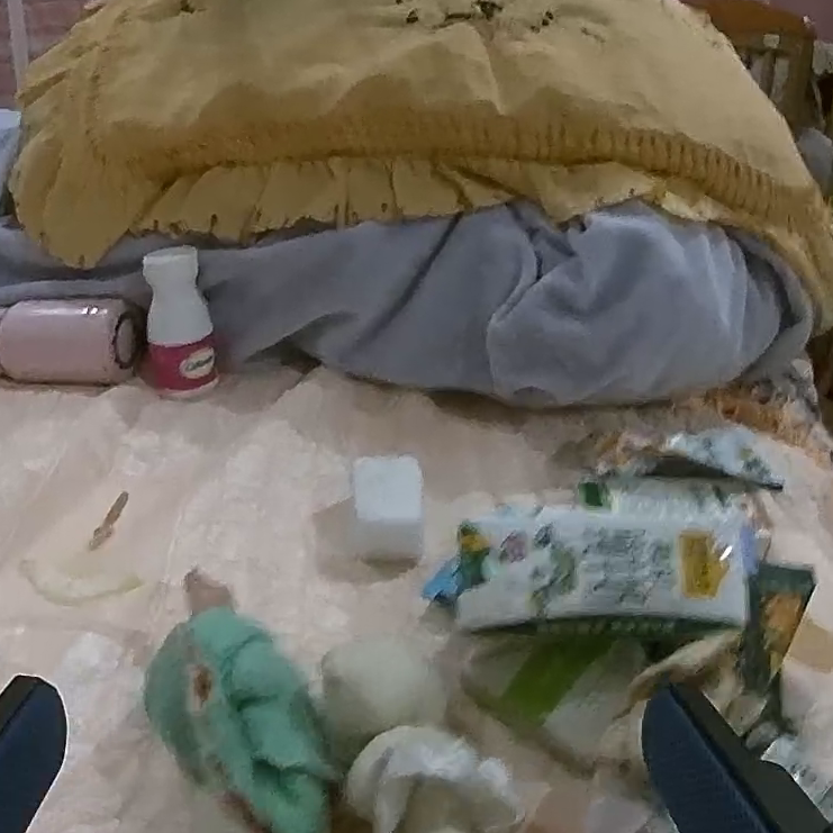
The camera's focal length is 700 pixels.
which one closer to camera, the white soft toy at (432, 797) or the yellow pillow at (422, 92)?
the white soft toy

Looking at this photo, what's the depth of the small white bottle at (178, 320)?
47.8 cm

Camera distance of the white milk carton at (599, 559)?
25.6 cm

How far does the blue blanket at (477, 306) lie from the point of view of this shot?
43.6 cm

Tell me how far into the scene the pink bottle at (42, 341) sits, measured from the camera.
48.9 cm

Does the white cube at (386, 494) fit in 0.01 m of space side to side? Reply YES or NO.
NO

